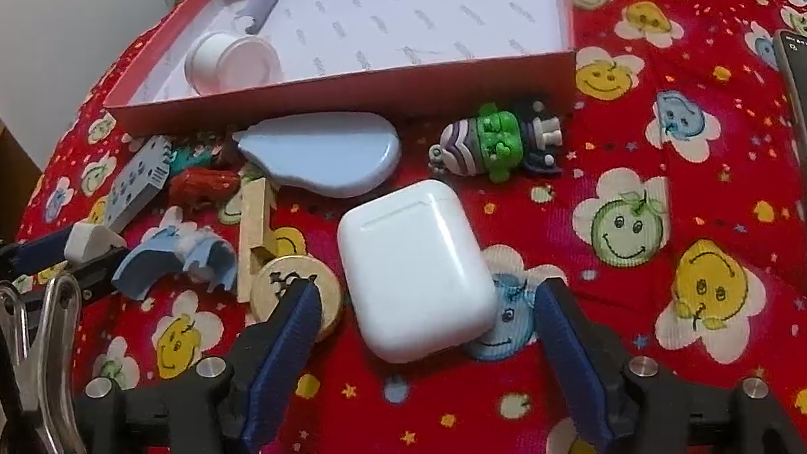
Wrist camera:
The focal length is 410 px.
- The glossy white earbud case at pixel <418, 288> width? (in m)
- I'd say 0.041 m.
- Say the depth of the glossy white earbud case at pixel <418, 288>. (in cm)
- That's 11.4 cm.
